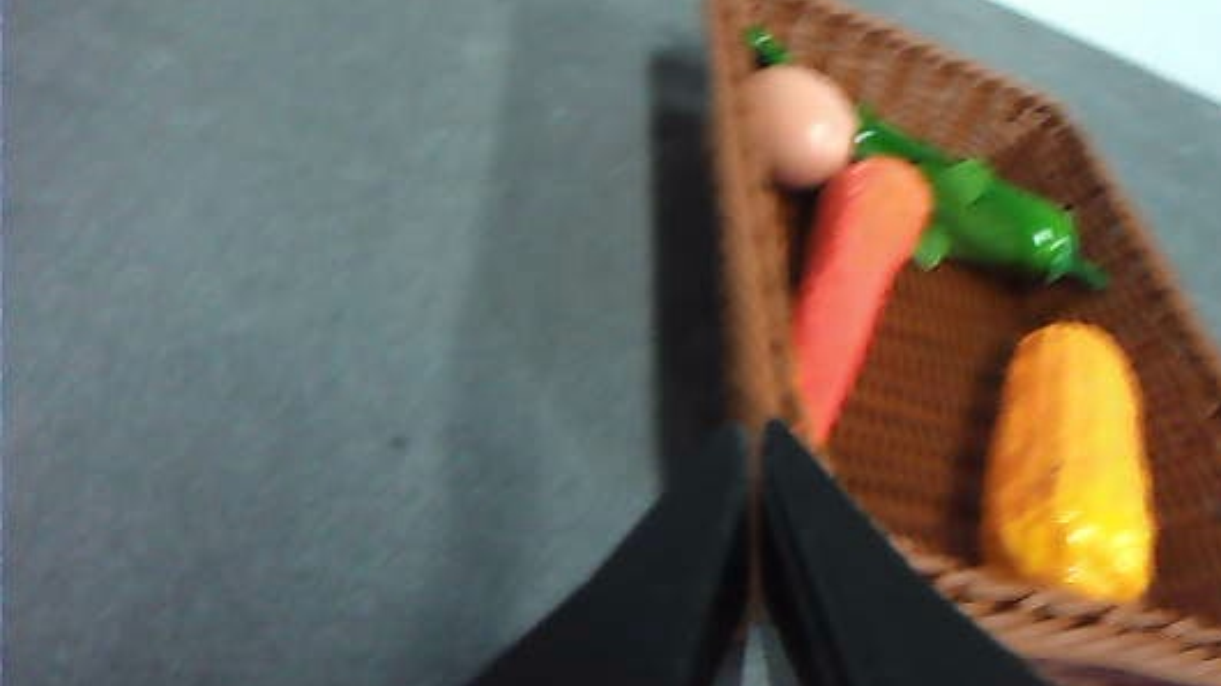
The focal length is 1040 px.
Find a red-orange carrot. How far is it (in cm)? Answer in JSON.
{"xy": [848, 288], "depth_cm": 33.4}
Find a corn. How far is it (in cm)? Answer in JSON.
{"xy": [1074, 461], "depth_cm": 29.8}
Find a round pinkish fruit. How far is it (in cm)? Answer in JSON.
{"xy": [802, 125], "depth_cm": 39.9}
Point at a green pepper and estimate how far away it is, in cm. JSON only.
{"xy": [989, 219], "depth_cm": 41.8}
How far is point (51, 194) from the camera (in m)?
0.270
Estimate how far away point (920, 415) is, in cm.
35.3
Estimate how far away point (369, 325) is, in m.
0.287
